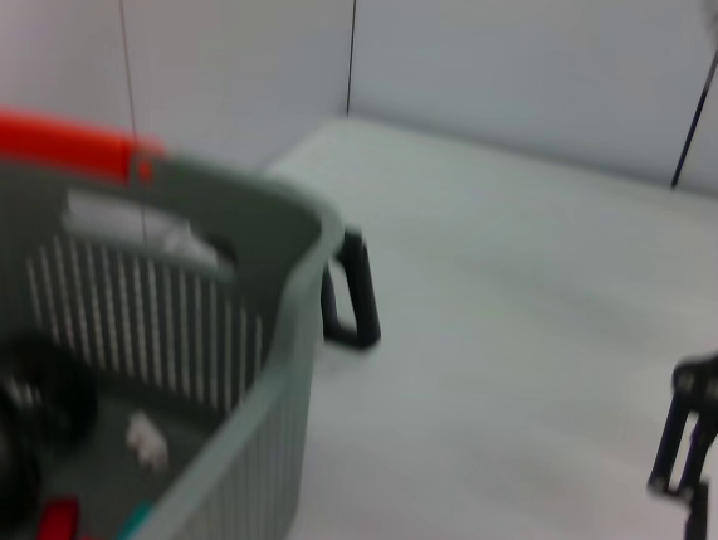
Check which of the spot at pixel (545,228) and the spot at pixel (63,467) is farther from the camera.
The spot at pixel (545,228)
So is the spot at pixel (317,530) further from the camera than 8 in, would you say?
Yes
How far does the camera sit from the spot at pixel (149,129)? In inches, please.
About 23.8 in
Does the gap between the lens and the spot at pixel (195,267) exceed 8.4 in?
Yes
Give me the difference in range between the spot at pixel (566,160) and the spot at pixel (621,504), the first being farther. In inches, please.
About 15.6 in
